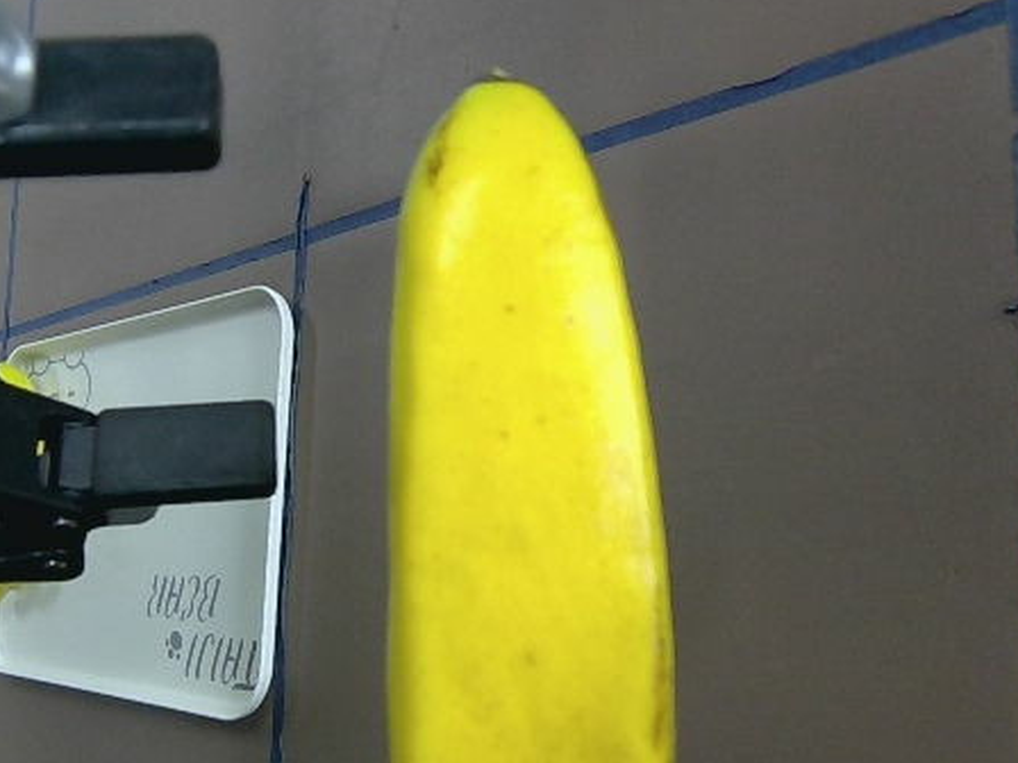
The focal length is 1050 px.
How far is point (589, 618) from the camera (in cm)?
12.1
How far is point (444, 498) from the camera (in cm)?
12.7
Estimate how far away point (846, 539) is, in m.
0.397
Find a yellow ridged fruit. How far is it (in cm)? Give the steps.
Position in the image: (530, 673)
Opposite edges: (391, 552), (664, 548)
Size in pixels = sqrt((664 - 391)**2 + (552 - 548)**2) = 273 px
Actual size ~ 3.3 cm
Distance = focal length * actual size / size in pixels = 1050 * 3.3 / 273 = 12.7 cm
